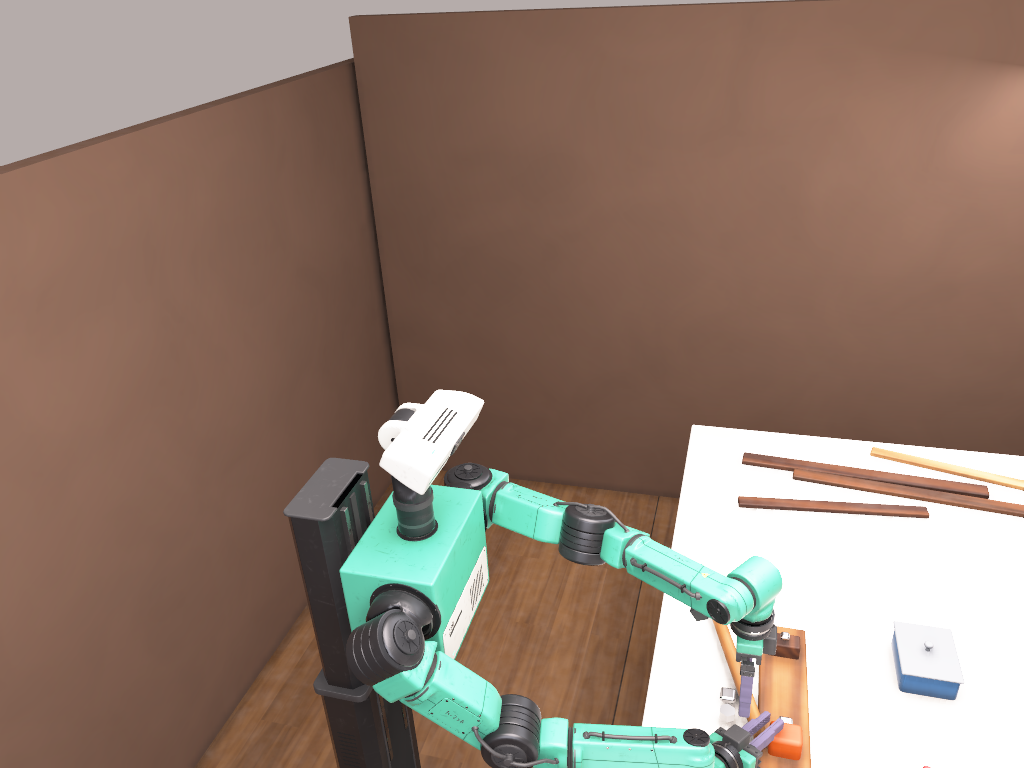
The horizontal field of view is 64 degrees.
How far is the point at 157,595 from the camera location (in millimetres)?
2155

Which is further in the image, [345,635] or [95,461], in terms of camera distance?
[95,461]

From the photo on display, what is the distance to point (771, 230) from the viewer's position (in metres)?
2.788

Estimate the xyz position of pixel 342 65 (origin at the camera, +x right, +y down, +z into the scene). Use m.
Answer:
(-0.588, -1.105, 2.866)

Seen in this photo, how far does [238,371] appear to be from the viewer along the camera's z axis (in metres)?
2.421

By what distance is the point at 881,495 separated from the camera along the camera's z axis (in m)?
2.102

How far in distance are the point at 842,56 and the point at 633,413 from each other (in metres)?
1.444

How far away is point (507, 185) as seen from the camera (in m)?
2.964

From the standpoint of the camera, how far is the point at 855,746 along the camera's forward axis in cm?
146.5

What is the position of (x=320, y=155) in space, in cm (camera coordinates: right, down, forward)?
(-64.3, -76.7, 277.2)

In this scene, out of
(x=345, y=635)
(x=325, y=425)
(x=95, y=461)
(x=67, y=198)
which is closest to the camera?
(x=345, y=635)

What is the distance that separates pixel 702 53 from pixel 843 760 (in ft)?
6.714

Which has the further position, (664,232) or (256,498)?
(664,232)

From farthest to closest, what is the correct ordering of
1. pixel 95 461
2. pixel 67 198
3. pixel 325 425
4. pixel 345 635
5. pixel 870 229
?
pixel 325 425 → pixel 870 229 → pixel 95 461 → pixel 67 198 → pixel 345 635

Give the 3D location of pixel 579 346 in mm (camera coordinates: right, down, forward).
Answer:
(261, -145, 3190)

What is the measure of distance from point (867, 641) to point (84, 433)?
1.746 meters

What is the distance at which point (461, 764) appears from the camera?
234.2cm

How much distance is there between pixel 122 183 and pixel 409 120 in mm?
1262

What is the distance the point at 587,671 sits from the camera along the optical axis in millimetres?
2617

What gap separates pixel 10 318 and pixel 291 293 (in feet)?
3.516

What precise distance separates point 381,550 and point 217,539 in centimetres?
125.9

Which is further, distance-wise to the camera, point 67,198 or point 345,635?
point 67,198

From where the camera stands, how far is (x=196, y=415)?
224.8cm
